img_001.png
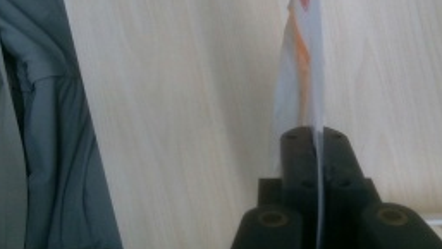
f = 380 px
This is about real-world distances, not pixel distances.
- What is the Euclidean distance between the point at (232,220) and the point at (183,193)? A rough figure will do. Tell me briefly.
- About 2 inches apart.
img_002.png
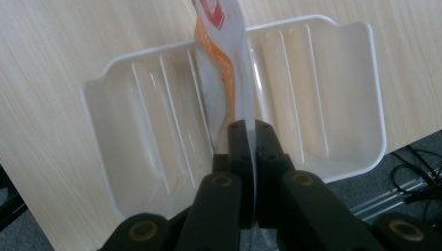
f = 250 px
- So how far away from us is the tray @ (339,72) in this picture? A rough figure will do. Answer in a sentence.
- It's 9 inches away.
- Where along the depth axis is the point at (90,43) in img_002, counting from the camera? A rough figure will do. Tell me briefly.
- Approximately 10 inches.
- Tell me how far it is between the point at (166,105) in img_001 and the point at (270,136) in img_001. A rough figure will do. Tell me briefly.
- About 4 inches.
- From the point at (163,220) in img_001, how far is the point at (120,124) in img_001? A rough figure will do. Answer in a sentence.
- They're about 4 inches apart.
